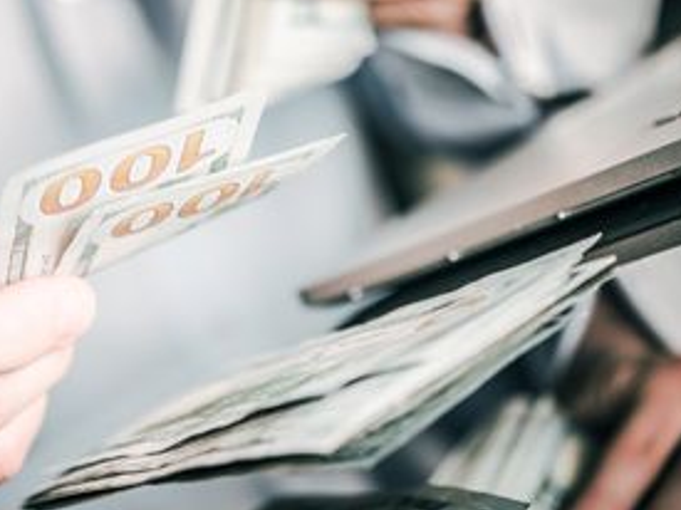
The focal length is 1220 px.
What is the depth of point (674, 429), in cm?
41.8
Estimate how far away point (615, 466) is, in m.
0.403
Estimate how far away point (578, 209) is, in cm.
31.4
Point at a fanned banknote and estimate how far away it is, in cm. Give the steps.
Location: (345, 384)
Edge pixels: (28, 503), (607, 276)
Size in the image = √((607 − 28)² + (503 − 276)²) = 622 px
Actual size ≈ 14.5 cm
Distance from the camera = focal length × actual size ÷ size in the image = 1220 × 14.5 ÷ 622 = 28.4 cm
